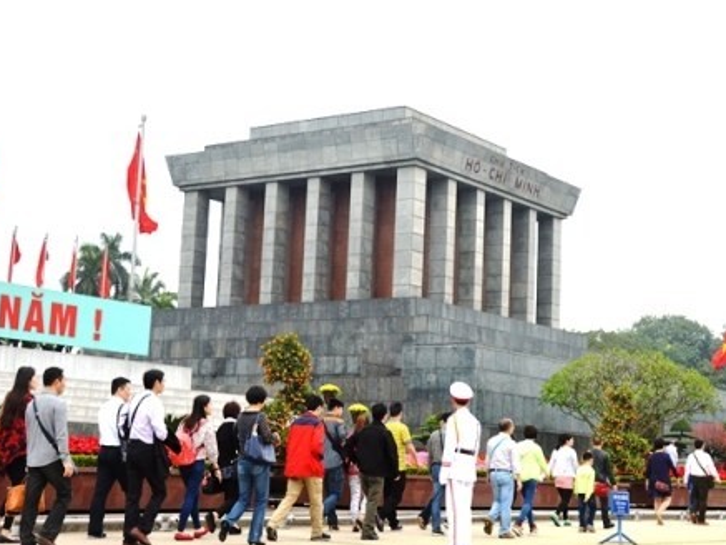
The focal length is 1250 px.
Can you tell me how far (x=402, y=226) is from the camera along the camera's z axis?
47.3 metres

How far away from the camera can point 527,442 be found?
19472 millimetres

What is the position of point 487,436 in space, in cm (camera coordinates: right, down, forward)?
(376, 494, 3760)

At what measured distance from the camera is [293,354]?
26920 mm

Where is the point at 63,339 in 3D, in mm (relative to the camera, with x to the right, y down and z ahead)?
(-7674, 1724, 32312)

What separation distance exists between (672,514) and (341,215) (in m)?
26.8

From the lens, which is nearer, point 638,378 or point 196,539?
point 196,539

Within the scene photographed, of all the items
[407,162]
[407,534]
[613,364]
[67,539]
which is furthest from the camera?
[407,162]

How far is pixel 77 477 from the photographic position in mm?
16062

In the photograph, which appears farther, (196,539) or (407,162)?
(407,162)

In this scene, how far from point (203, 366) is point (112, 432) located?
3457 cm

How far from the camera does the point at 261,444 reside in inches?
552

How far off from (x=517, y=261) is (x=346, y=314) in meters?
13.8

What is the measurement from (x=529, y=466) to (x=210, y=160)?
119 feet

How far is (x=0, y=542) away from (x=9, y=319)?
18.8 meters

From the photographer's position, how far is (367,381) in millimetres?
41635

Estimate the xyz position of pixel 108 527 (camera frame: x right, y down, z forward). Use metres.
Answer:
(-3.13, 3.14, 15.52)

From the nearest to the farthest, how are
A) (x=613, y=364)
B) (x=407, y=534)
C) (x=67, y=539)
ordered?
(x=67, y=539) < (x=407, y=534) < (x=613, y=364)

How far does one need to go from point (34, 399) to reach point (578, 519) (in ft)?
42.4

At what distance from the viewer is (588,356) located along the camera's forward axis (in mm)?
39415

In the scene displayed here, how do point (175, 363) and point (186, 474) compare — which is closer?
point (186, 474)

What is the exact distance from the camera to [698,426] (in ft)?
160

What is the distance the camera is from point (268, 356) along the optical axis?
26718mm
